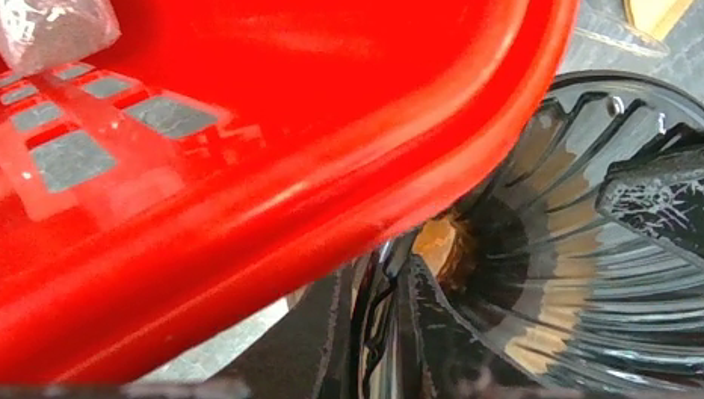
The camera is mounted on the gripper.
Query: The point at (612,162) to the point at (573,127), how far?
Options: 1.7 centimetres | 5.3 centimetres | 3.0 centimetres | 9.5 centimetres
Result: 1.7 centimetres
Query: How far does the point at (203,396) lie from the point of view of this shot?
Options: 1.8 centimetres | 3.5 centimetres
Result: 3.5 centimetres
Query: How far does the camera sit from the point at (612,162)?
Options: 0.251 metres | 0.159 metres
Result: 0.159 metres
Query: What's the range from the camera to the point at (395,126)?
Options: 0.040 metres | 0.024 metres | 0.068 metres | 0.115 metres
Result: 0.068 metres
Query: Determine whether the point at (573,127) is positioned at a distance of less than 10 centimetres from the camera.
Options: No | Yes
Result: No
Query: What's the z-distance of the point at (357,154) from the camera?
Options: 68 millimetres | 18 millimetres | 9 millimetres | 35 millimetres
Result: 68 millimetres
